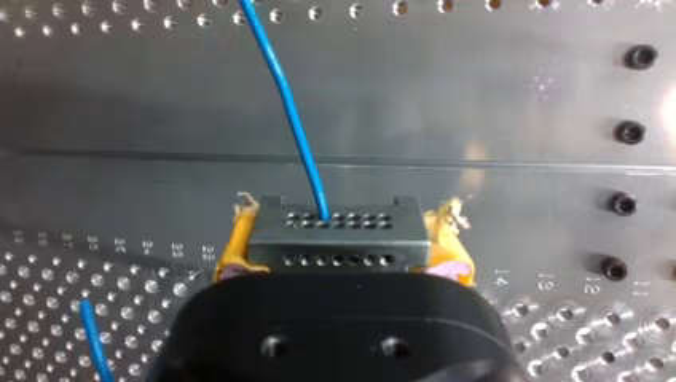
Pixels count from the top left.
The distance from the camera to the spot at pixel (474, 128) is 0.218 m.
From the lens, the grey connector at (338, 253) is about 0.115 m away.
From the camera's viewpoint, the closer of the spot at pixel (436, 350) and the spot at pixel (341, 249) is the spot at pixel (436, 350).
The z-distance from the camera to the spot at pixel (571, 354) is 0.230 m.
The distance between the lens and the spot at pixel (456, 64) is 0.214 m.
